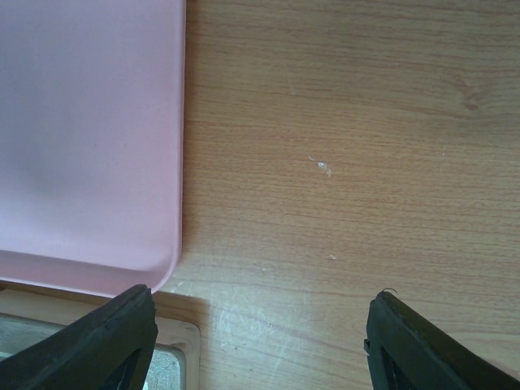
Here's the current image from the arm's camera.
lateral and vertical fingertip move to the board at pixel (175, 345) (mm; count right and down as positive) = (-46, 71)
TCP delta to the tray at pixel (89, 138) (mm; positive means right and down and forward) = (-94, -26, 92)
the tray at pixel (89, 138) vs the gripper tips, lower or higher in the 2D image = higher
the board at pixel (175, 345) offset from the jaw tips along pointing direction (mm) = 42
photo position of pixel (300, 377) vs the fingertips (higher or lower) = lower
